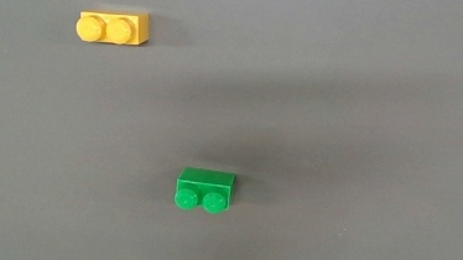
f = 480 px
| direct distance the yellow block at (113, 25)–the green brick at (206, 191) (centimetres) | 20.8 |
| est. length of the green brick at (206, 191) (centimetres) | 6.6 |
